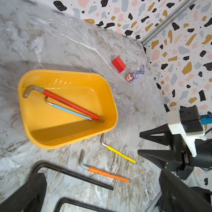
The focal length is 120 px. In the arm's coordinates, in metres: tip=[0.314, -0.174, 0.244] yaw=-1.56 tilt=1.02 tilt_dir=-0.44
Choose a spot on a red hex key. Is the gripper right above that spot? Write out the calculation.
Red hex key: at (71, 104)
Spot straight below the gripper: (43, 169)
Error right in the image ≈ 0.040 m
Error up in the image ≈ 0.155 m
Image right, in the arm's axes = (cos(yaw), sin(yaw)) = (cos(-1.56), sin(-1.56)) = (0.011, -1.000)
Image up, in the arm's axes = (-sin(yaw), cos(yaw)) = (1.000, 0.011)
Move = error right × image right + error up × image up = 0.040 × (0.011, -1.000) + 0.155 × (1.000, 0.011) = (0.155, -0.038) m
Target = tip + move = (0.314, -0.174) + (0.155, -0.038) = (0.469, -0.212) m
Distance to move = √(0.155² + (-0.038)²) = 0.160 m
Lined up (within 0.02 m)? 0.160 ≥ 0.02, so no
